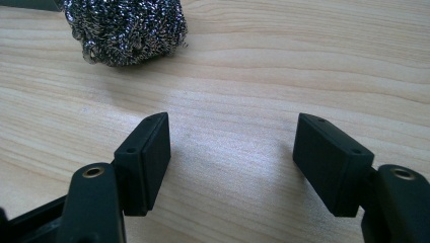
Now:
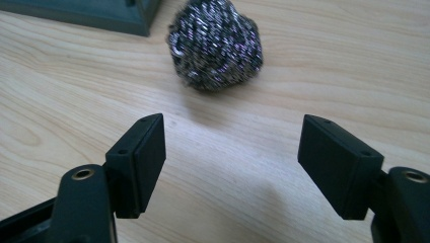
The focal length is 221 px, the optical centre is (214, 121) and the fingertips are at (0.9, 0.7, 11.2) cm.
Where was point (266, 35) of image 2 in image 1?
[201, 1]
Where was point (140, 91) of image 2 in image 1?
[44, 76]
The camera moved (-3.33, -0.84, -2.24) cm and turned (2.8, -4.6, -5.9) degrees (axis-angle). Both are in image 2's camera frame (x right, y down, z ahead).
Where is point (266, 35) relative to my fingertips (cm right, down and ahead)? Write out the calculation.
Match in image 1: (201, 1)
Lens distortion: small
With the camera's turn undone = (201, 1) rotated by (-2.8, 4.6, 5.9) degrees = (230, 15)
Disparity in x = 230 - 266 = -36 px
Pixels from centre = 230 - 214 = 16 px
Depth = (focal length × move right - pixels from centre × move ahead) / disparity = (221 × (-3.33) - 16 × (-2.24)) / (-36) = (-735.93 - (-35.84)) / (-36) = -700.09 / (-36) = 19.4 cm
Right of the camera = (x - centre x) × depth / focal length = (266 - 214) × 19.4 / 221 = 4.6 cm
Down from the camera = (y - centre y) × depth / focal length = (35 - 121) × 19.4 / 221 = -7.5 cm
From the fingertips = (right, down, depth) - fingertips = (4.6, -7.5, 19.4) - (0.9, 0.7, 11.2) = (3.7, -8.2, 8.2) cm
Would closing now pinch that exact spot? no
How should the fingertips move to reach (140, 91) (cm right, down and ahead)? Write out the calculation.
Match in image 1: (44, 76)
Lens distortion: small
With the camera's turn undone = (44, 76) rotated by (-2.8, 4.6, 5.9) degrees = (77, 74)
Disparity in x = 77 - 140 = -63 px
Pixels from centre = 77 - 214 = -137 px
Depth = (focal length × move right - pixels from centre × move ahead) / disparity = (221 × (-3.33) - (-137) × (-2.24)) / (-63) = (-735.93 - 306.88) / (-63) = -1042.81 / (-63) = 16.6 cm
Right of the camera = (x - centre x) × depth / focal length = (140 - 214) × 16.6 / 221 = -5.6 cm
Down from the camera = (y - centre y) × depth / focal length = (91 - 121) × 16.6 / 221 = -2.3 cm
From the fingertips = (right, down, depth) - fingertips = (-5.6, -2.3, 16.6) - (0.9, 0.7, 11.2) = (-6.5, -3.0, 5.4) cm
Would closing now pinch that exact spot? no
